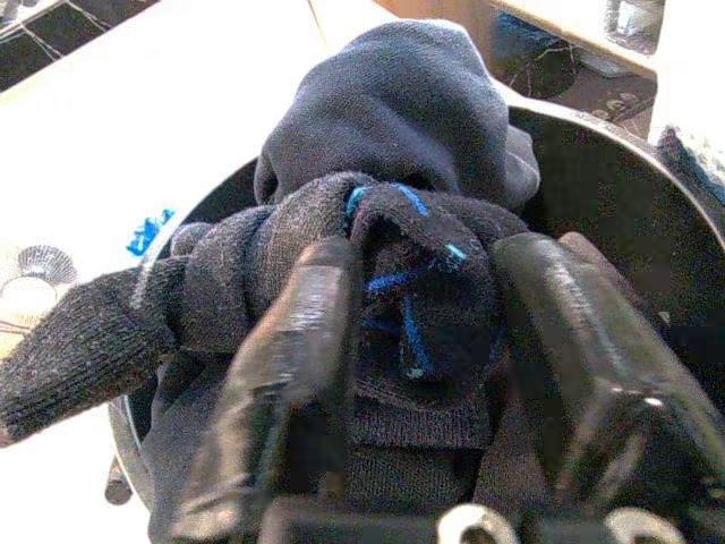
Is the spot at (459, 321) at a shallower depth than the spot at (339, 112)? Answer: Yes.
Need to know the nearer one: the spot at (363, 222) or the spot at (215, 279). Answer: The spot at (363, 222).
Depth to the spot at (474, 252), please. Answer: 9.4 cm.
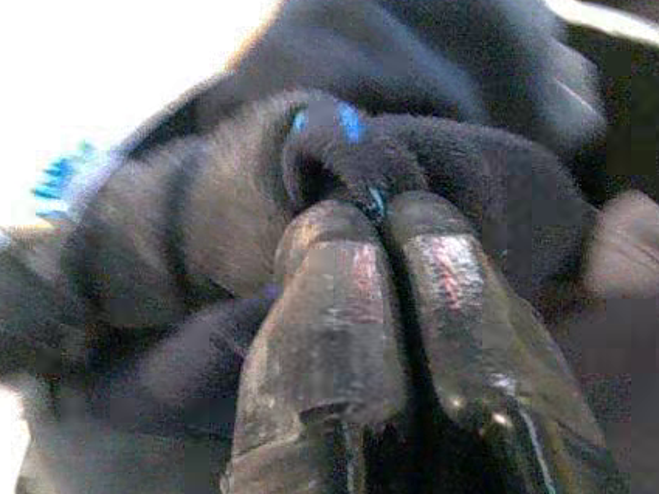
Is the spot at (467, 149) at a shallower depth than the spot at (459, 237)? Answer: No.
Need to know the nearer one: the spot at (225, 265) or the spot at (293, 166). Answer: The spot at (293, 166).
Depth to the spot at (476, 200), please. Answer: 11.3 cm.
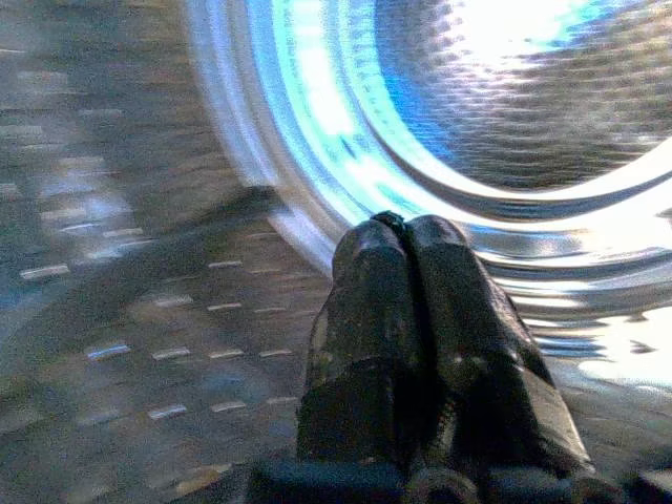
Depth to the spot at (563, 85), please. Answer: 37.4 cm.
